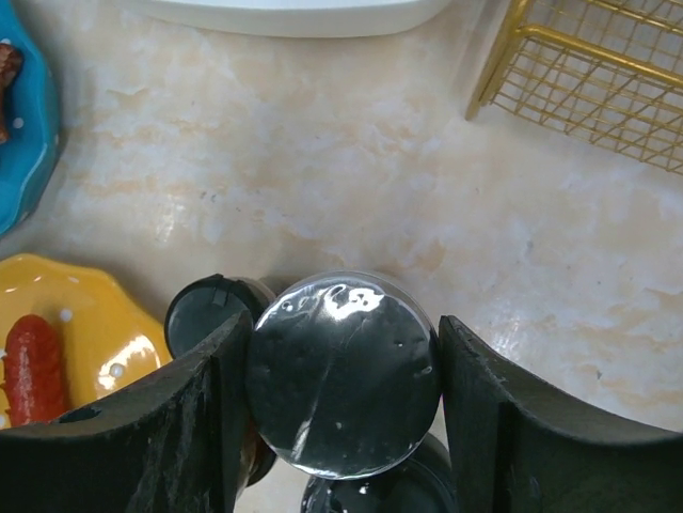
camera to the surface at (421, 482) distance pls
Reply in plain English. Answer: The range from the camera to the surface at (421, 482) is 160 mm.
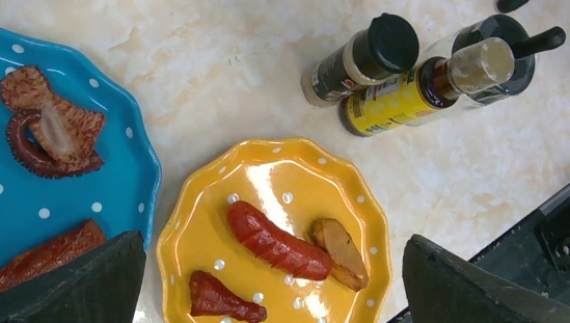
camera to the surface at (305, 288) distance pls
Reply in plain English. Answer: The range from the camera to the surface at (305, 288) is 361 mm.
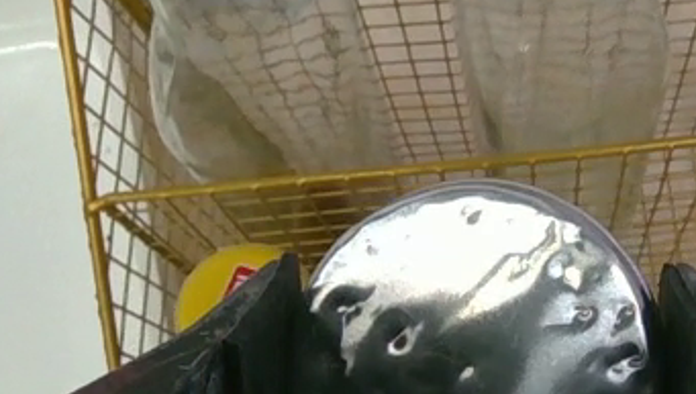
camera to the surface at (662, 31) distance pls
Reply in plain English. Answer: The range from the camera to the surface at (662, 31) is 219 mm.
